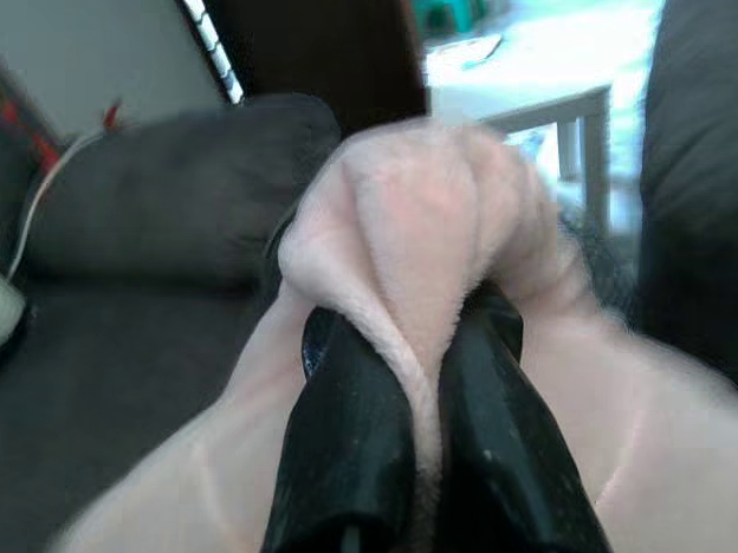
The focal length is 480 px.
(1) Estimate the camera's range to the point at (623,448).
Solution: 92 mm
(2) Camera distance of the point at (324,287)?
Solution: 72 mm
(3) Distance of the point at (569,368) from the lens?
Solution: 111 mm
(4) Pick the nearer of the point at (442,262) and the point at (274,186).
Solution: The point at (442,262)
